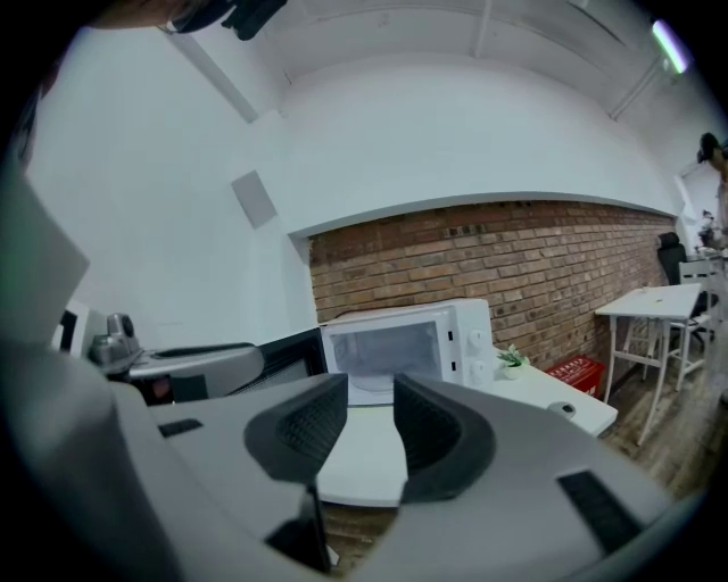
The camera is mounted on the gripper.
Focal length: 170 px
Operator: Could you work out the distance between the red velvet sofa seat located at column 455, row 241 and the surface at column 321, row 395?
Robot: Not in the image.
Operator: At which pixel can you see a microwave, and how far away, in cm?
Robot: column 410, row 347, 65.3 cm
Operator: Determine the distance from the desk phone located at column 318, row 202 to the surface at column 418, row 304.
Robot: Desk phone not visible.
